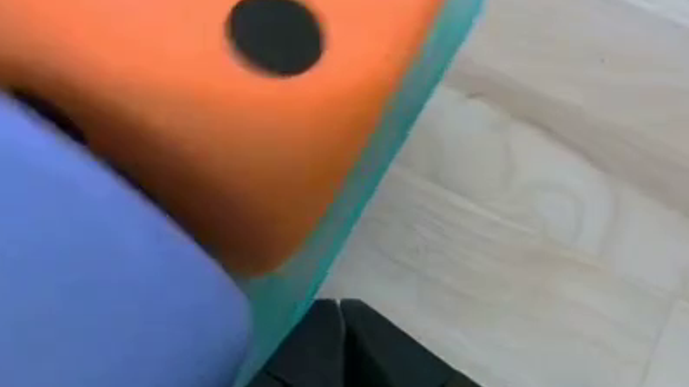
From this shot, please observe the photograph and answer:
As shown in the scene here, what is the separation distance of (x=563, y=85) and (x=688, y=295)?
7.9 centimetres

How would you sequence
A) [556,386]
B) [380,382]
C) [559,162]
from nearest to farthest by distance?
1. [380,382]
2. [556,386]
3. [559,162]

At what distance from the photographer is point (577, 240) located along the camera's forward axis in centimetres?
18.7

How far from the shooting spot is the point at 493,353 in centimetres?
17.2

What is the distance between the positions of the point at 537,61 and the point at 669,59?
1.83 inches

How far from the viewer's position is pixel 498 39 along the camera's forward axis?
8.36 inches

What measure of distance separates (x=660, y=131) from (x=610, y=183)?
28 millimetres

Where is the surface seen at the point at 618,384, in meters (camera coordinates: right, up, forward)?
(0.081, -0.057, 0.171)

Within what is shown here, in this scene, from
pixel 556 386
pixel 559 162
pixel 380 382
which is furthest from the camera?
pixel 559 162

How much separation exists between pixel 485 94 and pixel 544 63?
1.00 inches

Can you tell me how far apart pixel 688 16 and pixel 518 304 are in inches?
5.06

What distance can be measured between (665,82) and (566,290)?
0.09 meters

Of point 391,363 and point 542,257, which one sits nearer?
point 391,363

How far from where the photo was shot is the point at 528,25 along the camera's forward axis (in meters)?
0.21

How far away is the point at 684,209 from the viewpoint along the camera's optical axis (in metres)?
0.19

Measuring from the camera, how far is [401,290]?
0.18 meters

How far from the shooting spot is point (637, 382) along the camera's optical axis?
0.564 feet

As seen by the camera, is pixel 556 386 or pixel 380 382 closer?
pixel 380 382

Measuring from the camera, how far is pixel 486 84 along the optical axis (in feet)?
0.67

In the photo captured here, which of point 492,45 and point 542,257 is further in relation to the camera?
point 492,45

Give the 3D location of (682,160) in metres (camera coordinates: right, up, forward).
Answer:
(0.112, 0.011, 0.200)

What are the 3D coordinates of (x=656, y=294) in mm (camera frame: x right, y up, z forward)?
(96, -32, 182)

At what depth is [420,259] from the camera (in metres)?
0.18
